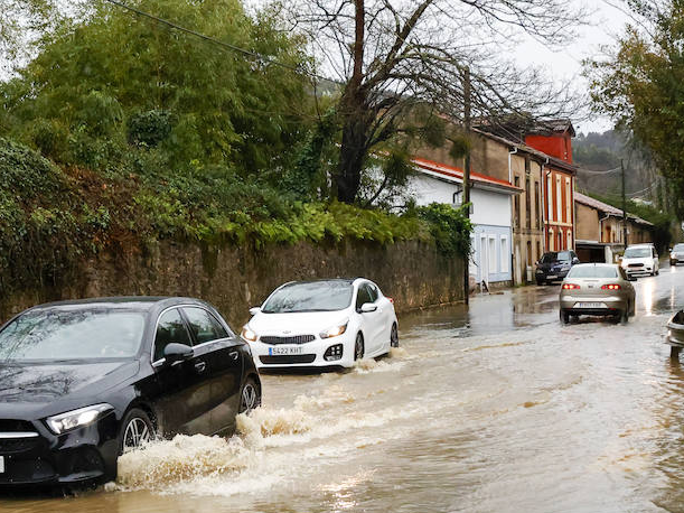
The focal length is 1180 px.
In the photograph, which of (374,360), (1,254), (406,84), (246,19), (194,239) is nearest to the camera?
(1,254)

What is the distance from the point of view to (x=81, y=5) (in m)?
39.2

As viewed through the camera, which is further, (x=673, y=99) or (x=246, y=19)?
(x=246, y=19)

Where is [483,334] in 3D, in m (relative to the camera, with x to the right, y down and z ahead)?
(3.18, 1.76, 26.67)

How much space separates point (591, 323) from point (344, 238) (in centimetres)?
782

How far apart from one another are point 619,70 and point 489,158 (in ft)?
135

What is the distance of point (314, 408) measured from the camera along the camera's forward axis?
46.6 feet

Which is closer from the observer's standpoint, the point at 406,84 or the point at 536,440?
the point at 536,440

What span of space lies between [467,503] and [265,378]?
34.0 feet

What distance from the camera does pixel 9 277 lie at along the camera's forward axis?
17347mm

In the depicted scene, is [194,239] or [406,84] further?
[406,84]

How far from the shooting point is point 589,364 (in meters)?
18.7

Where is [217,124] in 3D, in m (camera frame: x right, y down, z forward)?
(-3.97, -4.18, 37.86)

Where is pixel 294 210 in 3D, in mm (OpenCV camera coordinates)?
(-1238, -1211, 31091)

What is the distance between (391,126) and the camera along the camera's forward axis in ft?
121

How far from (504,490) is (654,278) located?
2277 inches

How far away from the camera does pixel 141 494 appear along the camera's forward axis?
8.54 m

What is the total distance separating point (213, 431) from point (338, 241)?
2324cm

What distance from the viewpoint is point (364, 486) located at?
8909 mm

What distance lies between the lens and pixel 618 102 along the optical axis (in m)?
35.6

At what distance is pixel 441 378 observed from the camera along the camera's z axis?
678 inches

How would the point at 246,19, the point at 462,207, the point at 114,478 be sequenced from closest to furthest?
the point at 114,478 → the point at 246,19 → the point at 462,207

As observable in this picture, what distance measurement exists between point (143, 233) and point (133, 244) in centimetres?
52
